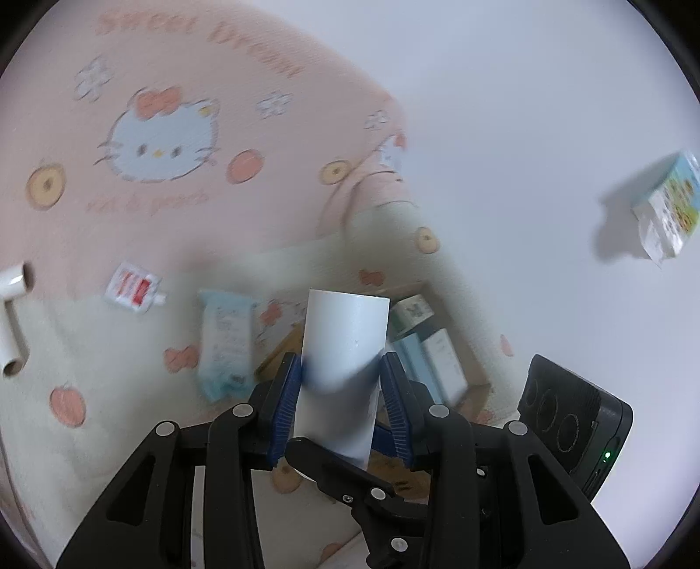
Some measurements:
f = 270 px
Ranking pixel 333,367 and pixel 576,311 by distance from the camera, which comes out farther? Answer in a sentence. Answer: Of pixel 333,367 and pixel 576,311, the more remote from the camera is pixel 576,311.
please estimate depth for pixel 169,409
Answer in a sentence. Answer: The camera is separated from pixel 169,409 by 0.269 metres.
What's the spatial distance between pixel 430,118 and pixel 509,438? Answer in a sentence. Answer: As the crow flies, pixel 430,118 to pixel 509,438 is 0.723 metres.
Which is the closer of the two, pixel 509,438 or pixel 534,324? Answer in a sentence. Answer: For pixel 509,438 versus pixel 534,324, closer to the camera is pixel 509,438.
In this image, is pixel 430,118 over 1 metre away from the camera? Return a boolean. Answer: false
